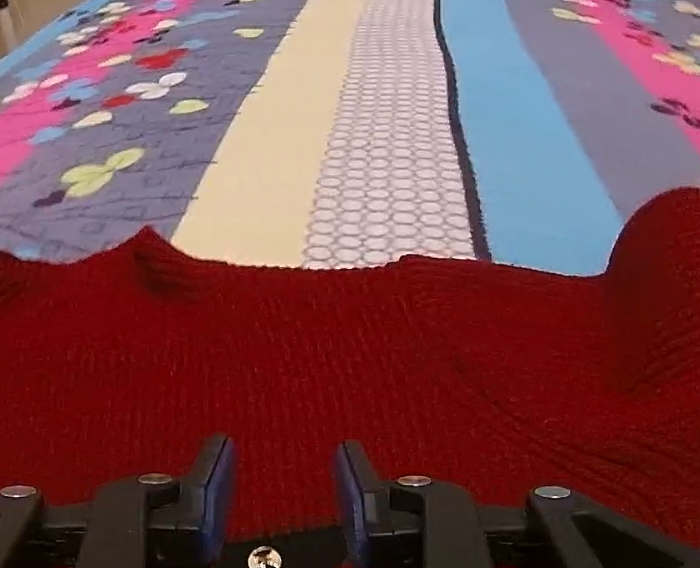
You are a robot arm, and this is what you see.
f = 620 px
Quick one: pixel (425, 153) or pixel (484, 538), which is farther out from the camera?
Pixel (425, 153).
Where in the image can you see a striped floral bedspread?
(377, 80)
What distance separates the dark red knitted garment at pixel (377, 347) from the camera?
Around 28.4 cm.
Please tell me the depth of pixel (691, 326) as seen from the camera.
Around 24.2 cm.
